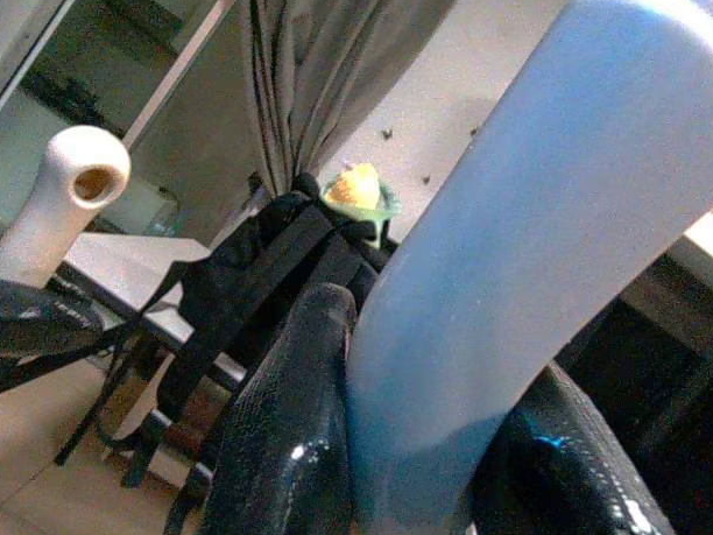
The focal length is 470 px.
depth at the spot at (73, 322) ... 18.3 centimetres
range to the spot at (350, 367) ... 6.7 centimetres
est. distance the spot at (357, 501) to the spot at (73, 322) ... 16.3 centimetres
the spot at (0, 309) z-depth ... 16.2 centimetres
the spot at (357, 501) depth from viewpoint ... 6.3 centimetres
the spot at (14, 312) z distance from camera ... 16.5 centimetres
